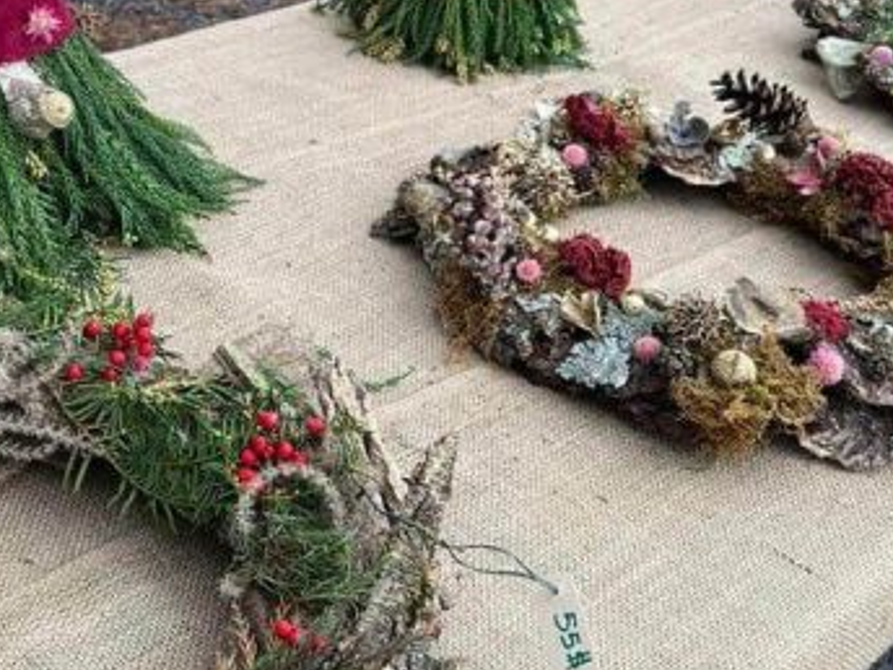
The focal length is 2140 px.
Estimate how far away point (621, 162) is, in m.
1.409
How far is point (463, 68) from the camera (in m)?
1.594
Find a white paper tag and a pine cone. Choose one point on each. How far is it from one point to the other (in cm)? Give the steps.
White paper tag: at (569, 632), depth ≈ 106.9 cm
Pine cone: at (761, 105), depth ≈ 142.8 cm
Difference across the image ≈ 32.6 cm
Depth difference = 142.8 − 106.9 = 35.9 cm
Distance = √(difference across the image² + depth difference²) = √(32.6² + 35.9²) = 48.5 cm
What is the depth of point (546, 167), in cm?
137.0
